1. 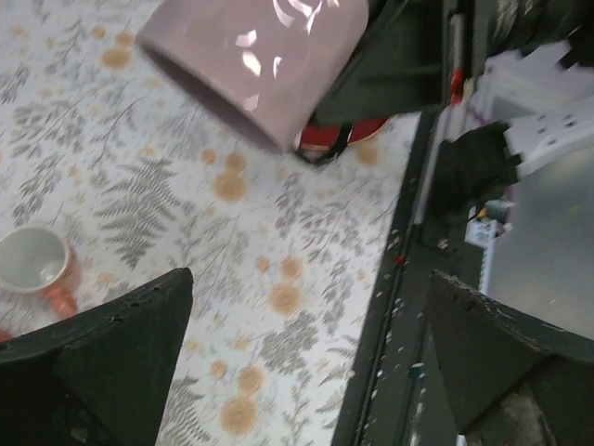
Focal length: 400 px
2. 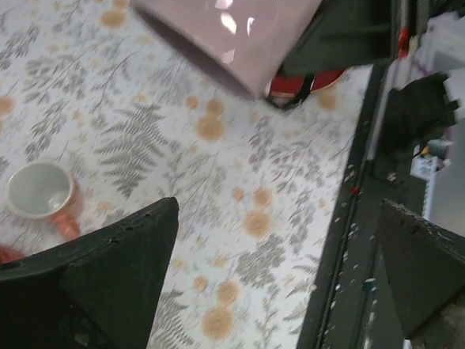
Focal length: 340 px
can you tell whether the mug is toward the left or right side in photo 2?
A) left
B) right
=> A) left
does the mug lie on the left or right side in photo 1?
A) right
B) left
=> B) left
